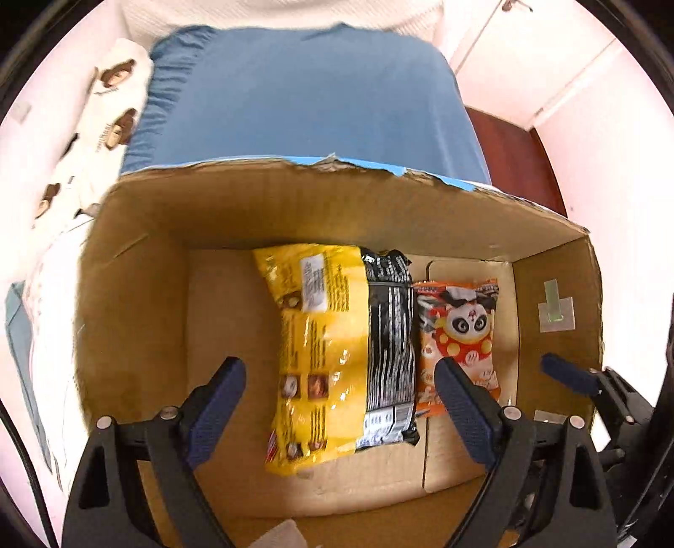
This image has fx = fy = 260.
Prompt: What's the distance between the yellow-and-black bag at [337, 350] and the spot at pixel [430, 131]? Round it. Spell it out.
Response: seventy-three centimetres

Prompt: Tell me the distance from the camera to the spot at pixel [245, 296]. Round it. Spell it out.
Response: seventeen centimetres

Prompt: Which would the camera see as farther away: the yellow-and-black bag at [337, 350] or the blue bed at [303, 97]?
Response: the blue bed

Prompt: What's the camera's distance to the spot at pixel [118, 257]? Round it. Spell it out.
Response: nine centimetres

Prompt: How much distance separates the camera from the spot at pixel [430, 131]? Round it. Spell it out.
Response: sixty-two centimetres

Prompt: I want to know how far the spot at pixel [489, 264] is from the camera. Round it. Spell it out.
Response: twenty-two centimetres

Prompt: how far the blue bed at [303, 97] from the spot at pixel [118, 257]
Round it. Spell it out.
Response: seventy-three centimetres

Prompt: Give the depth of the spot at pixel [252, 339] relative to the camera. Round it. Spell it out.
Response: seventeen centimetres

